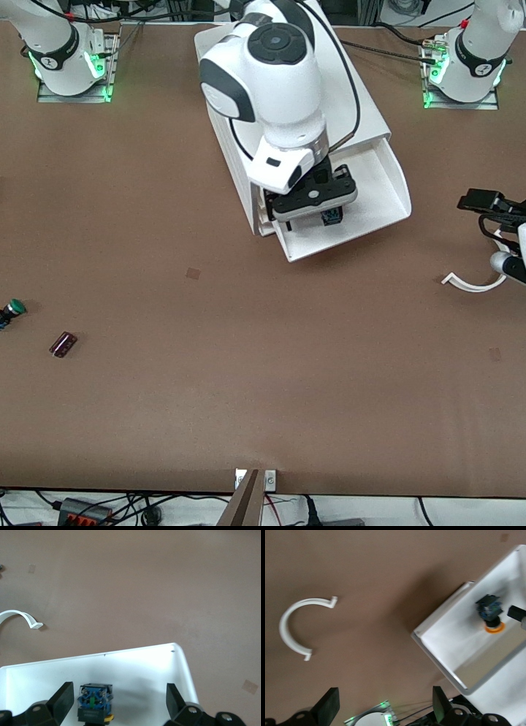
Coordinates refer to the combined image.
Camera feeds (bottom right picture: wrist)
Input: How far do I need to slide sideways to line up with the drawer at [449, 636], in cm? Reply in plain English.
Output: The lateral offset of the drawer at [449, 636] from the gripper fingertips is 12.3 centimeters right.
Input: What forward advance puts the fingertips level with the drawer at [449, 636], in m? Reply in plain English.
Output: Looking down the gripper's axis, the fingertips are behind the drawer at [449, 636] by 0.179 meters.
